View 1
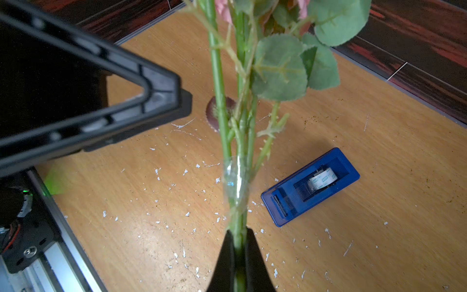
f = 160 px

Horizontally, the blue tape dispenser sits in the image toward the right.
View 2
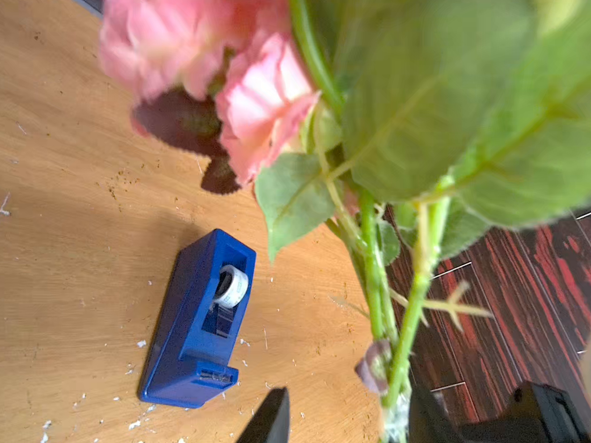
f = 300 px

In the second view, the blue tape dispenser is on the left.
